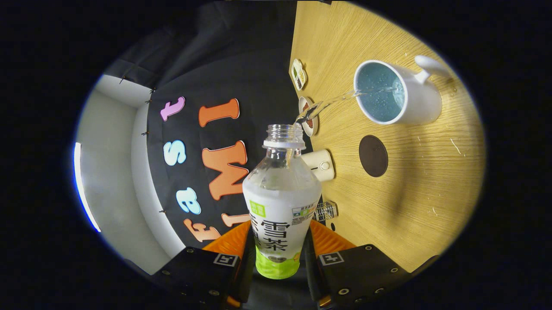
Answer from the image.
Locate a dark round coaster with one point. Not visible? Then just say unknown. Answer: x=373, y=156
